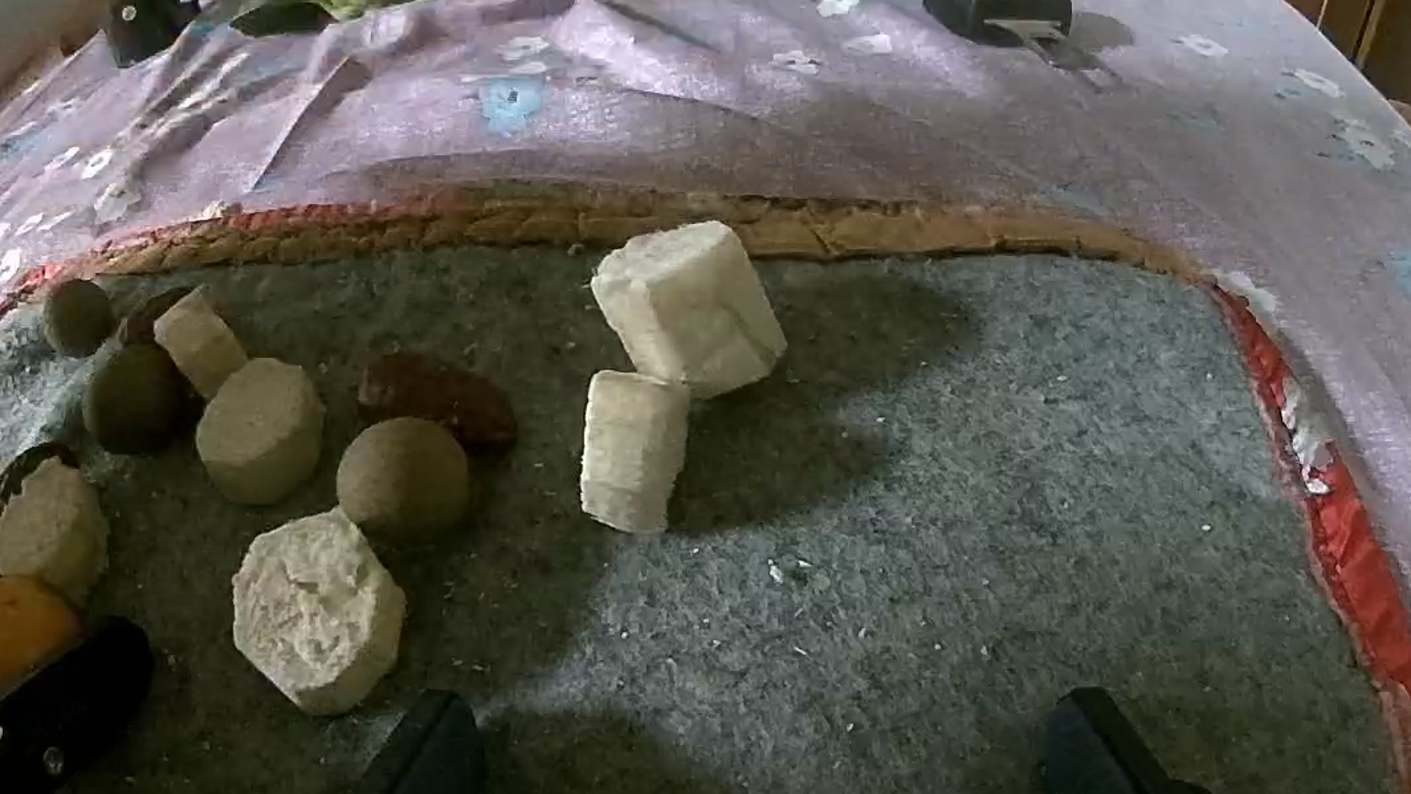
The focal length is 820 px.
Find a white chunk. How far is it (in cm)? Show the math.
Pixel: (686, 304)
Edges: (623, 341), (759, 281)
Apparent size = sqrt((759 - 623)**2 + (341 - 281)**2) = 149 px
Physical size ~ 2.6 cm
Distance = focal length * physical size / apparent size = 820 * 2.6 / 149 = 14.3 cm
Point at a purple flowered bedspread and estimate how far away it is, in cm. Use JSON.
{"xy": [730, 33], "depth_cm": 27.3}
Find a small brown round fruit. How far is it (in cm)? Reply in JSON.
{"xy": [407, 471], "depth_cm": 12.5}
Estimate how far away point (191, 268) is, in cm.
18.3
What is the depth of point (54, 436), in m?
0.148
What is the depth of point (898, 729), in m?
0.116
